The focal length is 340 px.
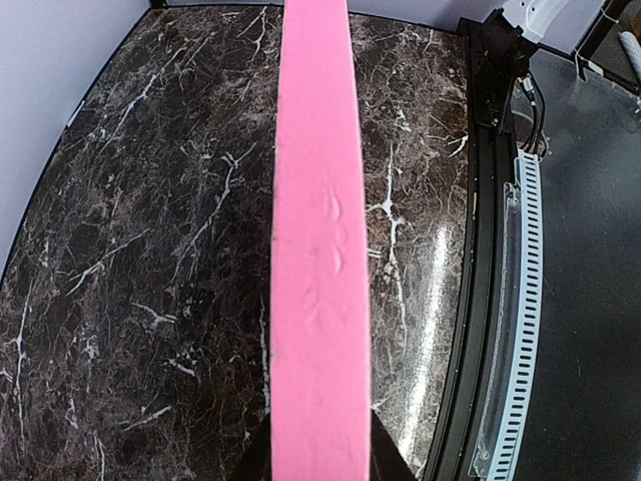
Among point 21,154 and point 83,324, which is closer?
point 83,324

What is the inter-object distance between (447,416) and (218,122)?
1.697 feet

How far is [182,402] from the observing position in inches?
14.58

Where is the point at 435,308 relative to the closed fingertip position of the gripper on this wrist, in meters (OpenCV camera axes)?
(0.149, 0.027, 0.307)

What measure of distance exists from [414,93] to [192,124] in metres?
0.357

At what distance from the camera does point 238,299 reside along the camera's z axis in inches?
16.15

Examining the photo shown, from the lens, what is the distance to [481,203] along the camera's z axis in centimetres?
43.9

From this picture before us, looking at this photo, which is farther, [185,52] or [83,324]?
[185,52]

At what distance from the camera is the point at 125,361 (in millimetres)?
386

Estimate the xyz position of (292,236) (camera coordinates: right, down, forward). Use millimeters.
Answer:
(-4, -1, 69)

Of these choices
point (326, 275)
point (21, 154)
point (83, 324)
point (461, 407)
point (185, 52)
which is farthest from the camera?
point (185, 52)

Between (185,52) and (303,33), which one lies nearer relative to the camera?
(303,33)

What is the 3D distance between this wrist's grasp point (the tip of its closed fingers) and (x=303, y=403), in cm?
4.0

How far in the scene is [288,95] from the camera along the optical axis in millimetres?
79

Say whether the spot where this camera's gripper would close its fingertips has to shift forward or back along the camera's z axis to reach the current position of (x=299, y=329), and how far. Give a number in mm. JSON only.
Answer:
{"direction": "back", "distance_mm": 28}

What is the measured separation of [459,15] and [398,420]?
75.8 centimetres

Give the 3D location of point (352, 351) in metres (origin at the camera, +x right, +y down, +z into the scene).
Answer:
(0.008, 0.021, 0.063)

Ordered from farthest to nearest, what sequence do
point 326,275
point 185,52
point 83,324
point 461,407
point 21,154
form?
point 185,52, point 21,154, point 83,324, point 461,407, point 326,275

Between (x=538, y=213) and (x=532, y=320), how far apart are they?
158 millimetres

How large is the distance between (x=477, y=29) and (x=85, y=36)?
2.645ft

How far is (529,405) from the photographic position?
0.348m

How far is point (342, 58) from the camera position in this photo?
0.084 metres

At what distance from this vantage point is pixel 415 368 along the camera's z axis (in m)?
0.377

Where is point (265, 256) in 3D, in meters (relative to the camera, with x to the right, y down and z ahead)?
(-0.057, 0.018, 0.427)

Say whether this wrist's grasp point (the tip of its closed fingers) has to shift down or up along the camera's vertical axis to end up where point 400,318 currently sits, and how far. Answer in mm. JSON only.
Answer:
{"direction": "down", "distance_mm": 37}

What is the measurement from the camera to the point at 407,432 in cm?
35.2

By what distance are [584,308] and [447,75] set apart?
1.439 ft
